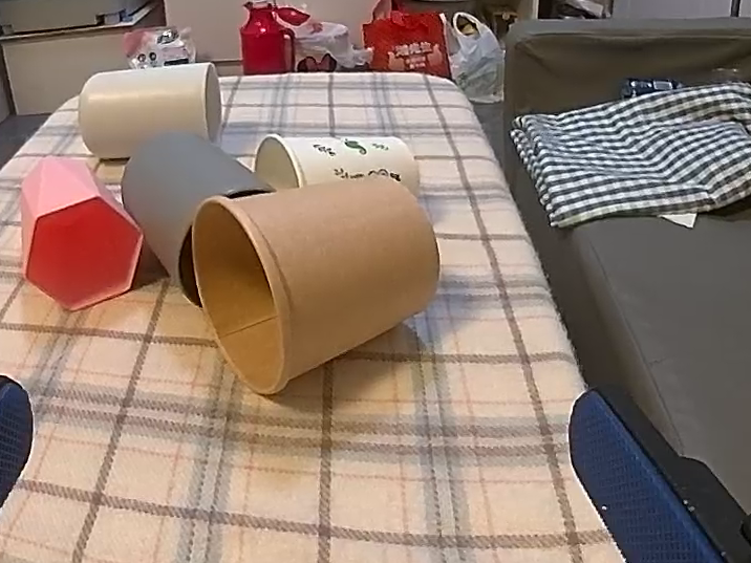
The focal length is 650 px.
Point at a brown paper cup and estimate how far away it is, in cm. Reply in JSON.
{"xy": [301, 276], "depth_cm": 24.7}
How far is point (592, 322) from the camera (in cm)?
66.7
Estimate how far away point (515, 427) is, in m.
0.254
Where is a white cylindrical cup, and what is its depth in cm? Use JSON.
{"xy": [126, 110], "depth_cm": 46.5}
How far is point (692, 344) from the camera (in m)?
0.549
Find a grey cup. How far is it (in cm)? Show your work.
Pixel: (178, 171)
Endpoints: (152, 250), (217, 147)
Span in the image = √((217 - 152)² + (250 - 147)²) = 122 px
True span ≈ 6.6 cm
Depth = focal length · true span / span in the image = 650 · 6.6 / 122 = 35.2 cm
